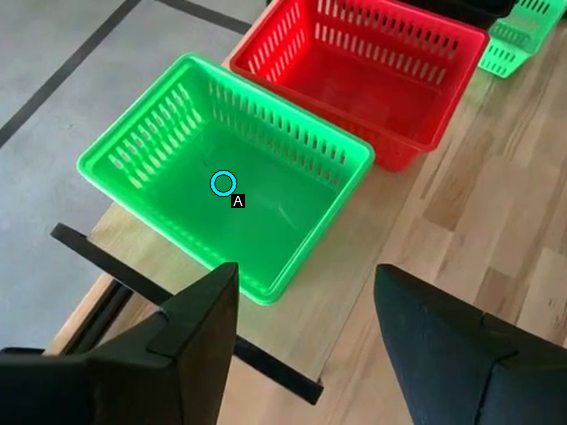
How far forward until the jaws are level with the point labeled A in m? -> approx. 0.188 meters
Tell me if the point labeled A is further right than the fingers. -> no
